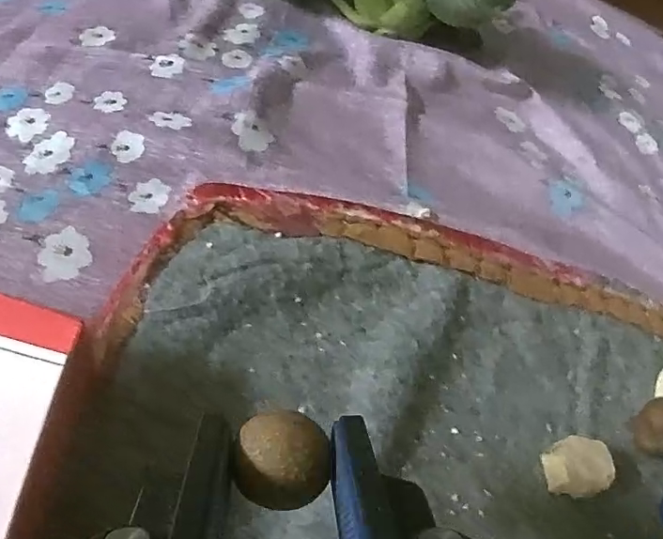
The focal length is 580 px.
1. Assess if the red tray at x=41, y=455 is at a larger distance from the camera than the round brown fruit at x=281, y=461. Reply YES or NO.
YES
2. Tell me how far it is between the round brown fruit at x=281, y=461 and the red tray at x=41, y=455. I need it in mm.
72 mm
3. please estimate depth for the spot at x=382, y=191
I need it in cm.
27.6 cm
